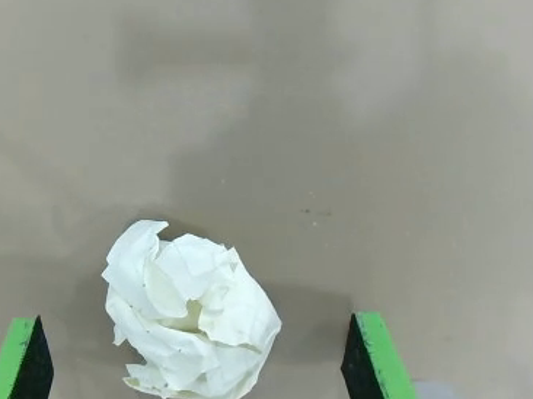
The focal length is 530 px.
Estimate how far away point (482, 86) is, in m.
0.127
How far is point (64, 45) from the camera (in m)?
0.136
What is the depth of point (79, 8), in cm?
13.3
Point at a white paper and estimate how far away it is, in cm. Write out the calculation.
Position in the image: (184, 300)
Edge pixels: (108, 289), (269, 351)
Size in pixels = √((269 - 108)² + (351 - 289)²) = 173 px
Actual size ≈ 4.3 cm
Distance = focal length × actual size / size in pixels = 530 × 4.3 / 173 = 13.2 cm
